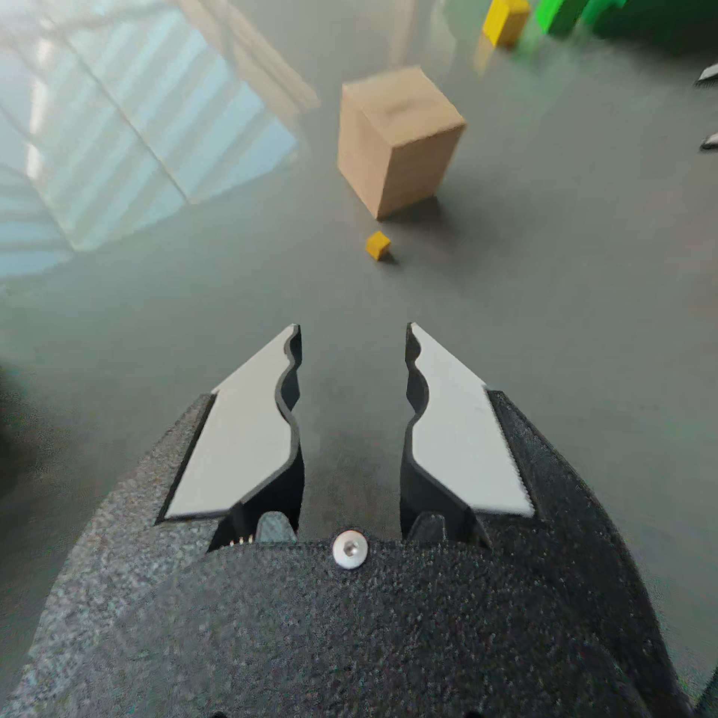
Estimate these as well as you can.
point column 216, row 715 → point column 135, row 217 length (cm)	22.6
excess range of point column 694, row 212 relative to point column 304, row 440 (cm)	8.4
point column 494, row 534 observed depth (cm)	5.8
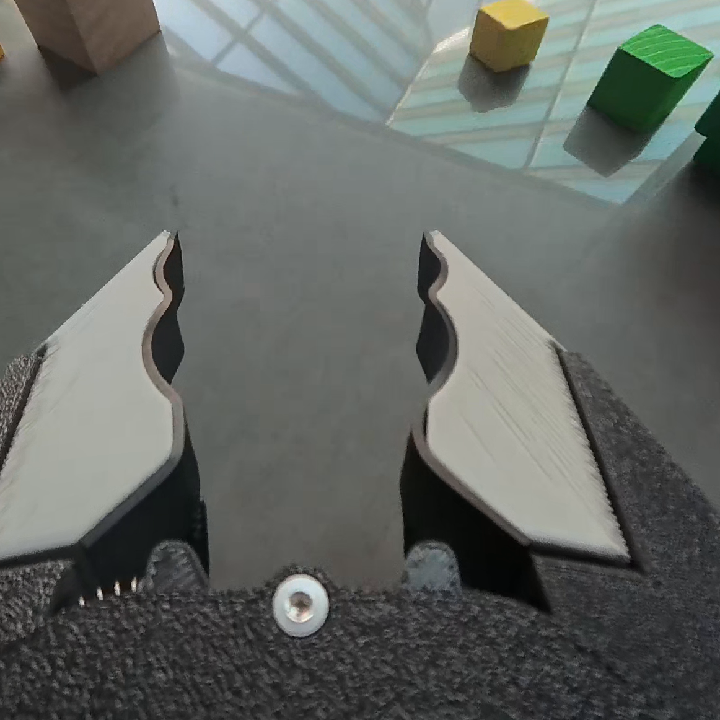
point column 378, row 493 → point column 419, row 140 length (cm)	16.0
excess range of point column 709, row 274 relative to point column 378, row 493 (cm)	4.3
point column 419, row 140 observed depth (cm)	23.0
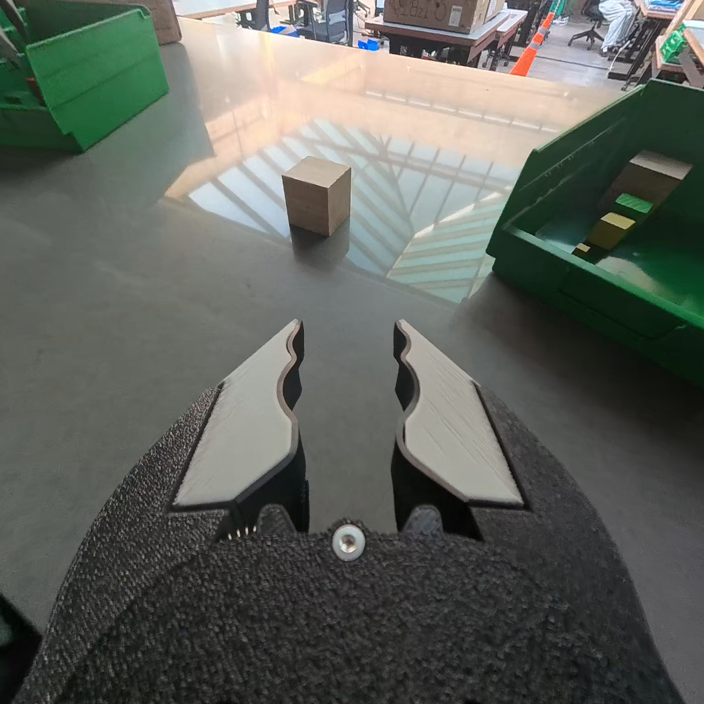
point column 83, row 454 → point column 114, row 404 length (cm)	3.3
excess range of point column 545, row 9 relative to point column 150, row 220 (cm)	406.6
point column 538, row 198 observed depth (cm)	26.6
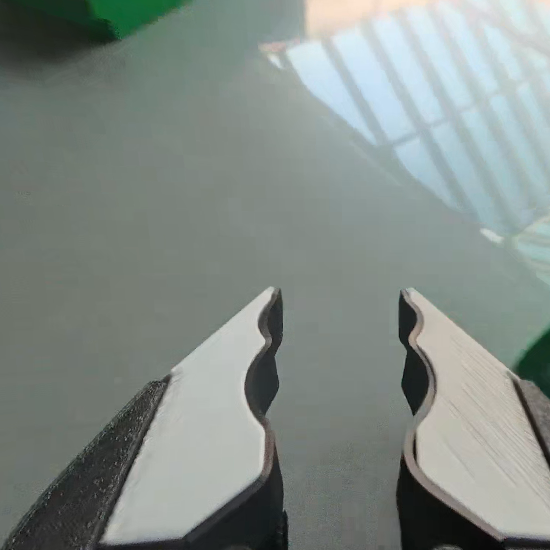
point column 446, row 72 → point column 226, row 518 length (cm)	53.2
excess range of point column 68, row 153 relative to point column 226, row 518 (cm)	35.5
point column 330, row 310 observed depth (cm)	29.2
